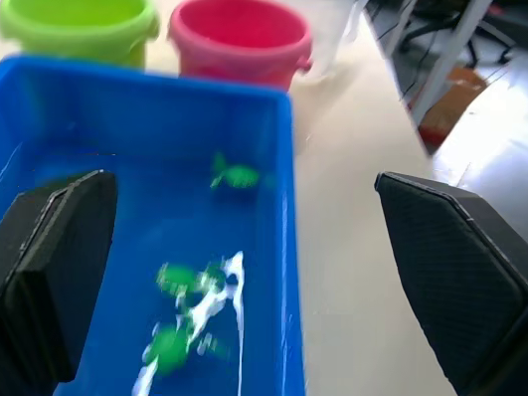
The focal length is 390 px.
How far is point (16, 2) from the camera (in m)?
0.293
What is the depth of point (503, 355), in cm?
6.1
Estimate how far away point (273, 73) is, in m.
0.275
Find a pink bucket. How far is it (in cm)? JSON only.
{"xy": [220, 53], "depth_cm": 26.8}
